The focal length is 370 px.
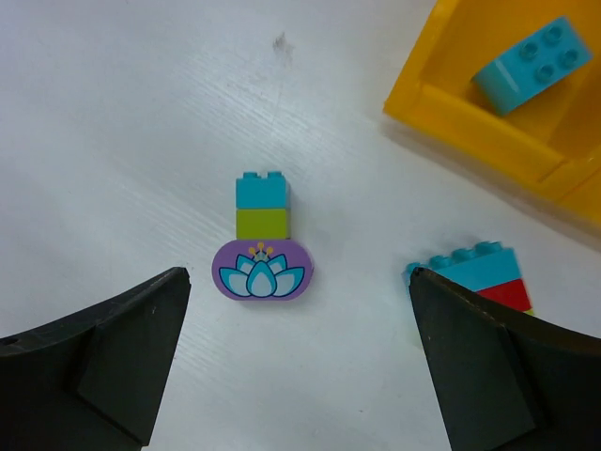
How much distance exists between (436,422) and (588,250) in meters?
0.15

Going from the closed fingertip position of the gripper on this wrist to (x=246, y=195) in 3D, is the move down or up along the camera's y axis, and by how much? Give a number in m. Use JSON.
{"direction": "up", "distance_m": 0.038}

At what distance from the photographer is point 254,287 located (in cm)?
23.0

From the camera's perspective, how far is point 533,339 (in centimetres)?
7.5

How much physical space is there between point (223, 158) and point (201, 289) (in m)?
0.10

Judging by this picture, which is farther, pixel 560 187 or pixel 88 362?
pixel 560 187

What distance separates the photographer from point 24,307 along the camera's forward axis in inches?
10.74

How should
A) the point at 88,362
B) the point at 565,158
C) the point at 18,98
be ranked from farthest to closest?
the point at 18,98 > the point at 565,158 > the point at 88,362

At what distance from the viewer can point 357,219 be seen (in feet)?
0.84

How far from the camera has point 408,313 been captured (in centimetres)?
25.3

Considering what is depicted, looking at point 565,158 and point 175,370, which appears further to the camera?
point 175,370

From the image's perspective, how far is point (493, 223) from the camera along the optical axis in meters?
0.25

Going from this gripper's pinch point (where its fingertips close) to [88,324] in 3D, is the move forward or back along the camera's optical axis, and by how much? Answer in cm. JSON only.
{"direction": "back", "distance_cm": 6.1}

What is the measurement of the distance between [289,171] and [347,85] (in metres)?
0.07

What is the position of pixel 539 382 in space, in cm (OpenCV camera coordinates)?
(4.5, 3.0, 6.8)

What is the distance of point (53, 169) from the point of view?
0.27m

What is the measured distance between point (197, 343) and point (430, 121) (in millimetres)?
215

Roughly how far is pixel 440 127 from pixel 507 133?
3.6 centimetres

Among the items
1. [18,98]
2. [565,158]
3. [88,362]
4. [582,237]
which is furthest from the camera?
[18,98]

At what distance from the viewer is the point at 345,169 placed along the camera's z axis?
0.848ft

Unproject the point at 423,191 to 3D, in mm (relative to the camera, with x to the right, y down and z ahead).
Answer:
(87, -23, 254)

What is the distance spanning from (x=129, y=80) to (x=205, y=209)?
0.11m

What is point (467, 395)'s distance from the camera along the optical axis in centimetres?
9.8

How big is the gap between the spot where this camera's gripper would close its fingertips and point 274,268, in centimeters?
8.2

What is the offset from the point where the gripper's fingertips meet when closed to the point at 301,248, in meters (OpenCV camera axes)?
(0.003, -0.006, 0.080)

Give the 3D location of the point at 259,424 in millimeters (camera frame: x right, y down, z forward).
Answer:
(-26, 141, 258)

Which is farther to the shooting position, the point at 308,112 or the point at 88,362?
the point at 308,112
